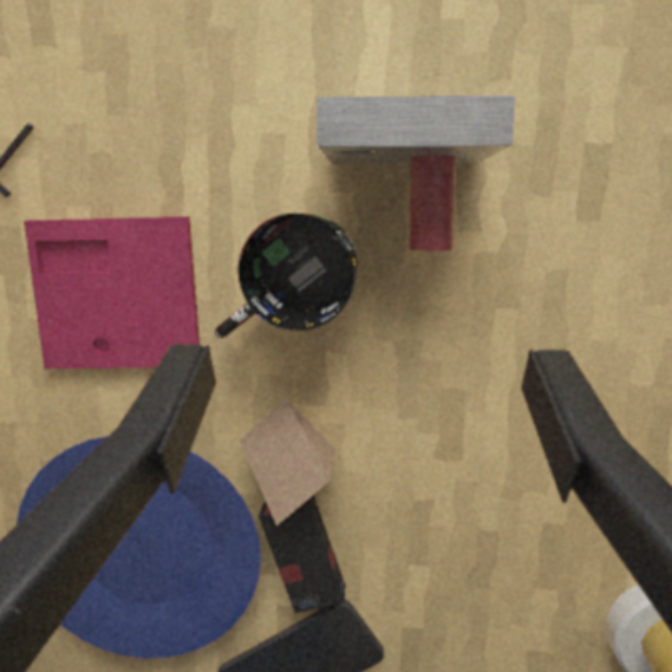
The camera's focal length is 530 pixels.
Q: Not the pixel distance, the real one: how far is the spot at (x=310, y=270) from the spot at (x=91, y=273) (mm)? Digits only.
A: 170
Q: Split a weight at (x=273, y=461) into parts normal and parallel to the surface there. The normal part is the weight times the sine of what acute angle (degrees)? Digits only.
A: 48
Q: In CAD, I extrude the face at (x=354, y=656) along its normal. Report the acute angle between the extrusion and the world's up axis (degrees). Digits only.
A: 0
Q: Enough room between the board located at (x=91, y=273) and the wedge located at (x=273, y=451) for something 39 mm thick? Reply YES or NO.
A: YES
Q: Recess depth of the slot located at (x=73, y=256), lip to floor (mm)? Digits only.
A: 6
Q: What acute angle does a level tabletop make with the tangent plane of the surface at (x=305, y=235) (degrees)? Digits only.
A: 0
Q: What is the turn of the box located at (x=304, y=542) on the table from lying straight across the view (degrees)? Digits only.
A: 72
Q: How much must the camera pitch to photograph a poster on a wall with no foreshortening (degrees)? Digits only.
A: 76
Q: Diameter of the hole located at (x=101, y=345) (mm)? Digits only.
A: 14
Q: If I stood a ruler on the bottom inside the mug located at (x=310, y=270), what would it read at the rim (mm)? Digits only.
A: 60
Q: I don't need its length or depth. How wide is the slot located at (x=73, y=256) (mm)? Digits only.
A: 25
